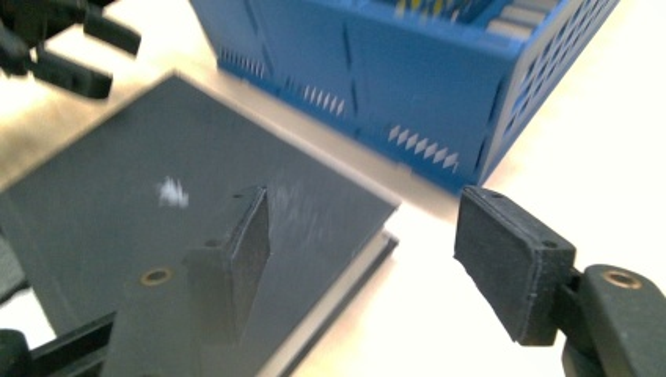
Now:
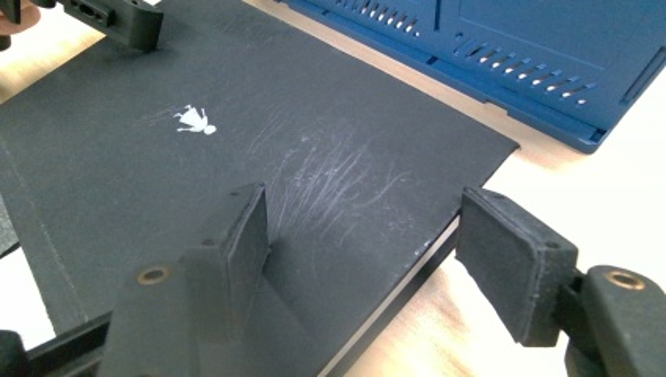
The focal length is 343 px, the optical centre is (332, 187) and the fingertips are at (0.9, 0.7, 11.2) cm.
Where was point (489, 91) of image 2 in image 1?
[397, 158]
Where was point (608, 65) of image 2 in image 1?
[462, 143]
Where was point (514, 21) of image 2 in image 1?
[402, 113]
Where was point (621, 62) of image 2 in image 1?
[468, 141]
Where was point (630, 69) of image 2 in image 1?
[474, 147]
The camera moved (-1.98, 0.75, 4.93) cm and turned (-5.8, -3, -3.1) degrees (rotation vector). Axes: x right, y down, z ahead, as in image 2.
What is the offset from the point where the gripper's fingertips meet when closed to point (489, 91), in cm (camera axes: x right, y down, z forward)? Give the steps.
Same point in image 1: (397, 158)
Lens distortion: small
With the camera's turn undone = (397, 158) rotated by (5.8, 3, 3.1) degrees = (419, 126)
Disparity in x = 419 - 489 = -70 px
Pixels from centre = 419 - 332 = 87 px
Depth = (focal length · move right - pixels from centre · move ahead) / disparity = (343 · (-1.98) - 87 · 4.93) / (-70) = (-679.14 - 428.91) / (-70) = -1108.05 / (-70) = 15.8 cm
Right of the camera = (x - centre x) · depth / focal length = (489 - 332) · 15.8 / 343 = 7.2 cm
Down from the camera = (y - centre y) · depth / focal length = (91 - 187) · 15.8 / 343 = -4.4 cm
From the fingertips = (right, down, depth) - fingertips = (7.2, -4.4, 15.8) - (0.9, 0.7, 11.2) = (6.3, -5.1, 4.6) cm
Between the fingers? no
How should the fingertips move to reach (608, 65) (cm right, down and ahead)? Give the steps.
Same point in image 1: (462, 143)
Lens distortion: small
With the camera's turn undone = (462, 143) rotated by (5.8, 3, 3.1) degrees = (489, 114)
Disparity in x = 489 - 608 = -119 px
Pixels from centre = 489 - 332 = 157 px
Depth = (focal length · move right - pixels from centre · move ahead) / disparity = (343 · (-1.98) - 157 · 4.93) / (-119) = (-679.14 - 774.01) / (-119) = -1453.15 / (-119) = 12.2 cm
Right of the camera = (x - centre x) · depth / focal length = (608 - 332) · 12.2 / 343 = 9.8 cm
Down from the camera = (y - centre y) · depth / focal length = (65 - 187) · 12.2 / 343 = -4.3 cm
From the fingertips = (right, down, depth) - fingertips = (9.8, -4.3, 12.2) - (0.9, 0.7, 11.2) = (8.9, -5.0, 1.0) cm
Between the fingers? no
